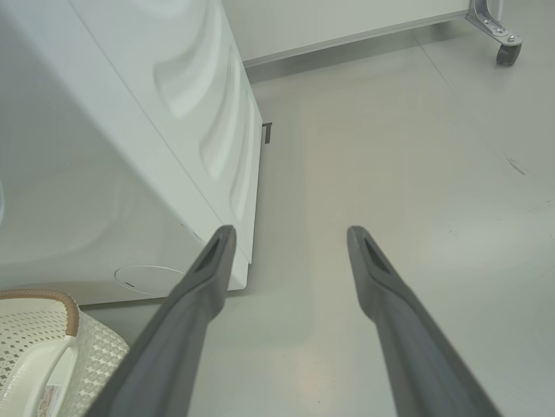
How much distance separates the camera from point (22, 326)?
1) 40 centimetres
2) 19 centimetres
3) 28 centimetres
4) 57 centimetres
1)
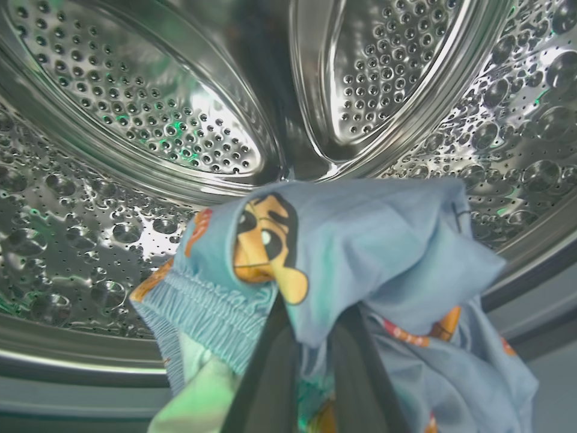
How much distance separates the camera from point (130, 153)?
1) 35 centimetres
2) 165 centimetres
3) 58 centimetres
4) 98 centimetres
1)
